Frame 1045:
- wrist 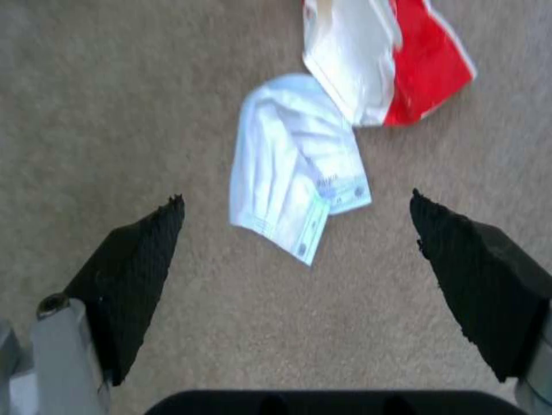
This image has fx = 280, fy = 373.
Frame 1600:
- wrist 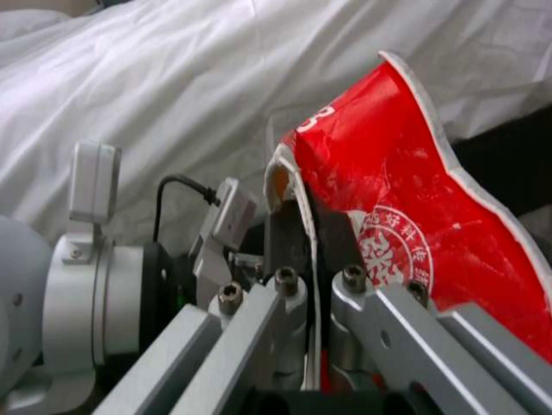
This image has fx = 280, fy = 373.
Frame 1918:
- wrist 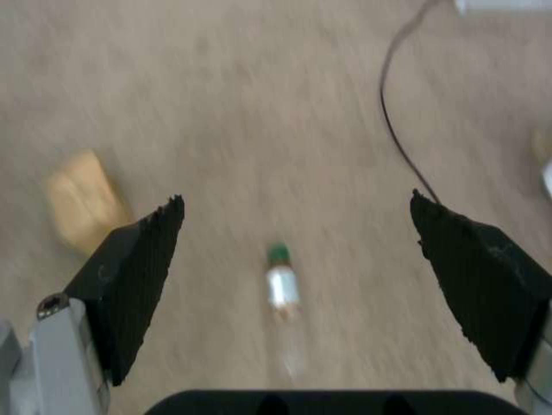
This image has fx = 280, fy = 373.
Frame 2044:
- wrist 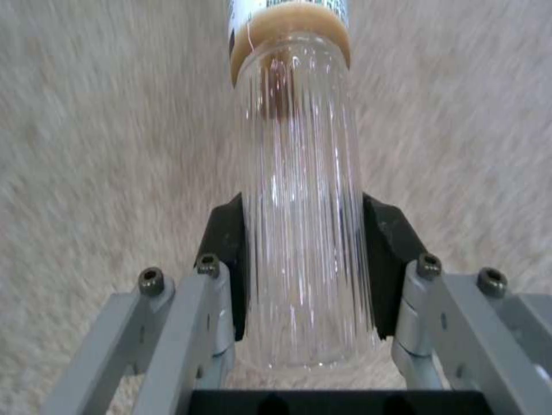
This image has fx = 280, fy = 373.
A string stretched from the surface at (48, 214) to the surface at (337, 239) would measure 14.8 cm.
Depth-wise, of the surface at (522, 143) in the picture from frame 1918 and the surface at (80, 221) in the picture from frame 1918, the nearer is the surface at (80, 221) in the picture from frame 1918.
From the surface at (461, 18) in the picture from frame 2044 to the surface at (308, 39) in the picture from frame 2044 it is 21.1 cm.
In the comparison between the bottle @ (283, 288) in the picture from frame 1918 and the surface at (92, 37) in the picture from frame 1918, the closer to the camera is the bottle @ (283, 288) in the picture from frame 1918.
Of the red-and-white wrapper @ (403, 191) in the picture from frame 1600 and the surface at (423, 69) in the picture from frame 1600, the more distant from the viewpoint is the surface at (423, 69) in the picture from frame 1600.
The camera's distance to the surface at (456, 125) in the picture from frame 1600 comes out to 37.9 cm.
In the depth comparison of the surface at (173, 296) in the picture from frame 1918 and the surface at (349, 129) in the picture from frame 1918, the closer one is the surface at (173, 296) in the picture from frame 1918.
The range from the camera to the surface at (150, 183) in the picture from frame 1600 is 35.2 cm.
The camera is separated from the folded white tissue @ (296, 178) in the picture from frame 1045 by 22.0 cm.
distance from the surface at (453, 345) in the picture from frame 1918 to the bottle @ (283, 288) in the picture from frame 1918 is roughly 32.8 cm
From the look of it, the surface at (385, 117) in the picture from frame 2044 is 20.5 cm from the camera.
